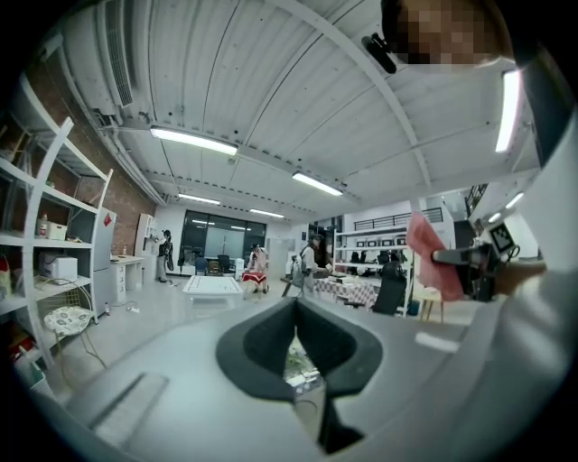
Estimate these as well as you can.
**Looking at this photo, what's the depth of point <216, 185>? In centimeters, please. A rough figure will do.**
335

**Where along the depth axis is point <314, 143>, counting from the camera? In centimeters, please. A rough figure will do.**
191

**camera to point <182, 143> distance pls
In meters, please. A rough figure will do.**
1.72

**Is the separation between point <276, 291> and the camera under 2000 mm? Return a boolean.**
false

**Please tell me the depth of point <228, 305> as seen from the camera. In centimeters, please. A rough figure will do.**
137

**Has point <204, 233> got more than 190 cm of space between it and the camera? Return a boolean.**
true

